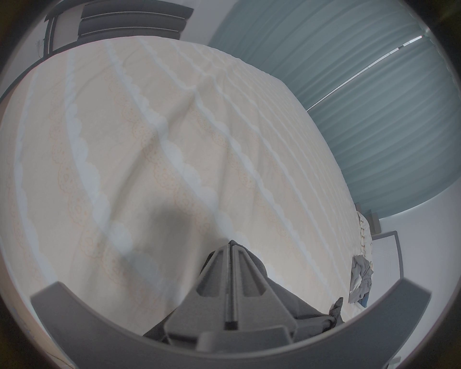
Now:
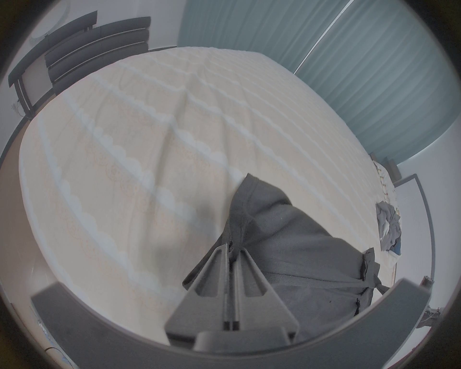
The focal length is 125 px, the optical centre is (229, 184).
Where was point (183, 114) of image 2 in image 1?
[181, 122]
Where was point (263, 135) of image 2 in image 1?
[267, 174]
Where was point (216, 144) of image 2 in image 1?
[210, 175]
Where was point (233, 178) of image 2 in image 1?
[218, 227]
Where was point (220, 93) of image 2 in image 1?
[233, 109]
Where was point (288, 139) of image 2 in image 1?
[292, 185]
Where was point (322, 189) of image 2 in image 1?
[311, 247]
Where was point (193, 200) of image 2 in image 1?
[158, 252]
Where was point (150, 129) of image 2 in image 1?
[130, 129]
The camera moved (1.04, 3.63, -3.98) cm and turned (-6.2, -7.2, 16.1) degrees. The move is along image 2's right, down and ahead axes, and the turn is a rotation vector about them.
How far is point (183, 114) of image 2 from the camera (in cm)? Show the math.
Same point in image 1: (181, 122)
Lens distortion: too large to triangulate
Depth by eye ~ 16.7 cm
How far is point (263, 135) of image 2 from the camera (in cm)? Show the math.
Same point in image 1: (267, 174)
Lens distortion: small
Corrected for the turn = (267, 174) rotated by (6.2, 7.2, -16.1) degrees = (279, 146)
Disparity in x = 279 - 263 = 16 px
Pixels from centre = 279 - 229 = 50 px
Depth = (focal length * move right - pixels from centre * move ahead) / disparity = (125 * 1.04 - 50 * (-3.98)) / 16 = (130 - (-199)) / 16 = 329 / 16 = 20.6 cm
